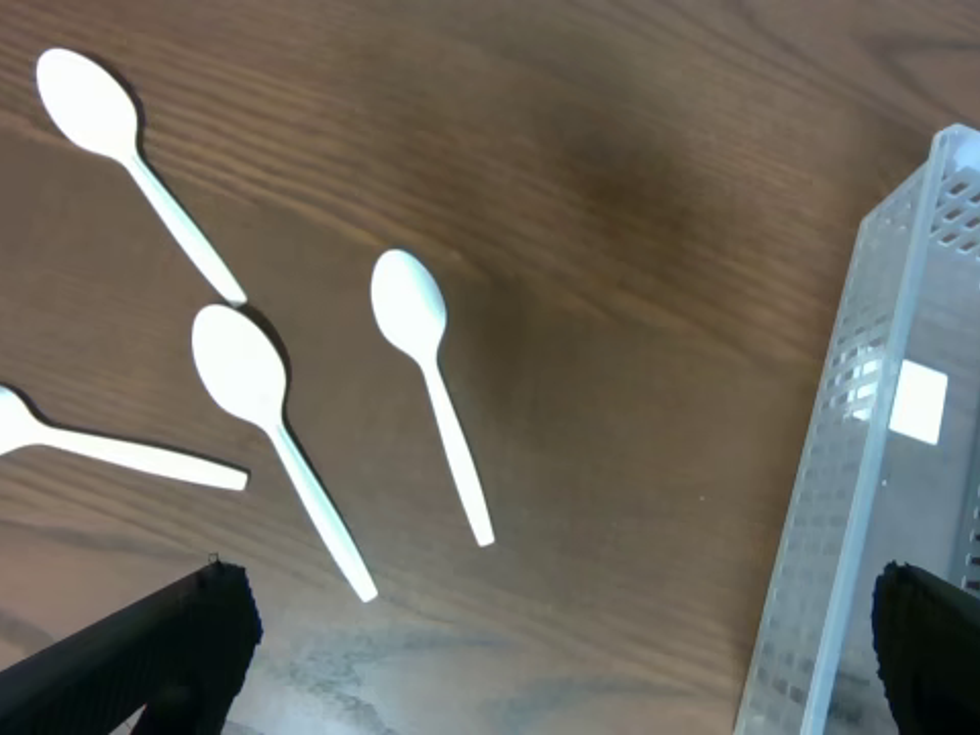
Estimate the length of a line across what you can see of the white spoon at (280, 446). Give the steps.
Real size ≈ 15.5 cm
Endpoints: (211, 307), (345, 576)
Apparent size = √((345 - 211)² + (576 - 307)²) = 301 px
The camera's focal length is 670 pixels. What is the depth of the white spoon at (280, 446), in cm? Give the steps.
Distance = focal length × real size / apparent size = 670 × 15.5 / 301 = 34.5 cm
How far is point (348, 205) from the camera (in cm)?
37.3
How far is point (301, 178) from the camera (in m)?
0.372
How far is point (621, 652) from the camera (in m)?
0.345
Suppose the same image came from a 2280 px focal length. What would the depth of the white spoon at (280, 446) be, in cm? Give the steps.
Distance = focal length × real size / apparent size = 2280 × 15.5 / 301 = 117.4 cm
